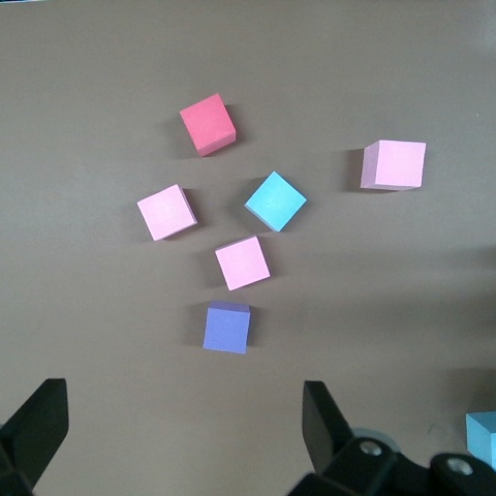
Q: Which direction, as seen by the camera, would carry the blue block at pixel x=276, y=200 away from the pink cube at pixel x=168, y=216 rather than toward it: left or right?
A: right
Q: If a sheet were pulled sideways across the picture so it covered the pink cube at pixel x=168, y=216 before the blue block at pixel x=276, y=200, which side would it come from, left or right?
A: left
